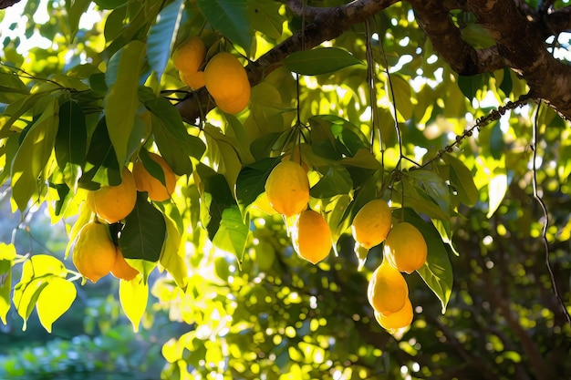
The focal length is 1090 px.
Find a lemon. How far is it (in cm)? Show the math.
Location: (94, 251)
Endpoints: (94, 221), (94, 282)
Size in the image = 282 - 221 = 61 px
Physical size ≈ 8.7 cm
Depth = focal length · physical size / size in the image = 1090 · 8.7 / 61 = 155.5 cm
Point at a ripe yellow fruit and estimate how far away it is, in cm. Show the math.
Location: (227, 82)
Endpoints: (217, 54), (238, 111)
Size in the image = √((238 - 217)² + (111 - 54)²) = 61 px
Physical size ≈ 8.5 cm
Depth = focal length · physical size / size in the image = 1090 · 8.5 / 61 = 151.9 cm
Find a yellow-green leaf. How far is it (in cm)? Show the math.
Location: (124, 98)
Endpoints: (119, 165), (132, 41)
Size in the image = √((132 - 119)² + (165 - 41)²) = 125 px
Physical size ≈ 14.6 cm
Depth = focal length · physical size / size in the image = 1090 · 14.6 / 125 = 127.3 cm
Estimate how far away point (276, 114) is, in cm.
180.4
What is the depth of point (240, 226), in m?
1.630
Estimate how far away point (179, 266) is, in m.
1.730
